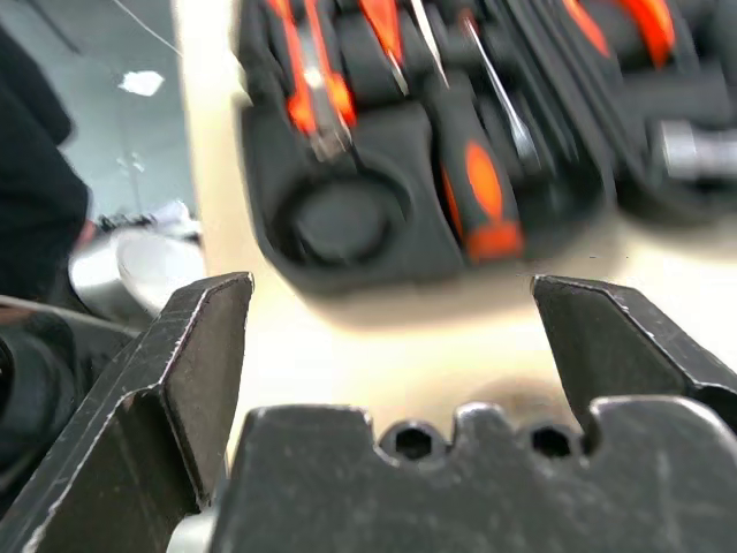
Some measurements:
At what distance from the camera does pixel column 335, row 324 appear, in mm? A rough figure will do. Format: JSON
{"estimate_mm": 186}

Between pixel column 313, row 230 and pixel column 285, row 100, how much farther out is the latter, in mm? A rough figure will do. Format: JSON
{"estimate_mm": 33}

Does pixel column 266, row 73 fall at a range of less than 320 millimetres from the camera? Format: JSON
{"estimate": true}

